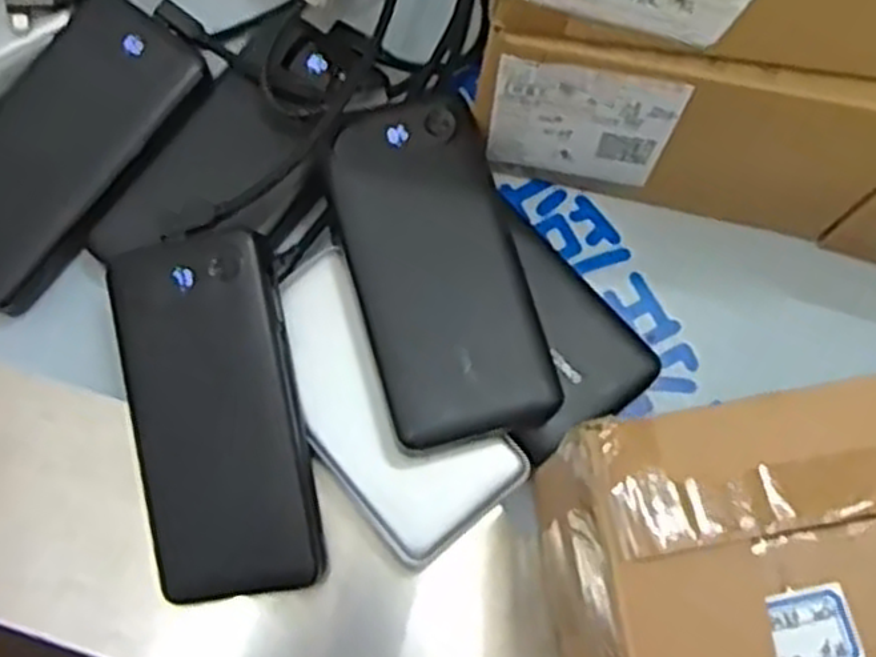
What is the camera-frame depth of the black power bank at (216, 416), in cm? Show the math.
Opposite edges: (184, 236), (248, 594)
Actual span across the view ≈ 15.9 cm
Span in pixels = √((248 − 184)² + (594 − 236)²) = 364 px
Focal length ≈ 960 px
Depth = focal length × actual span / span in pixels = 960 × 15.9 / 364 = 41.9 cm
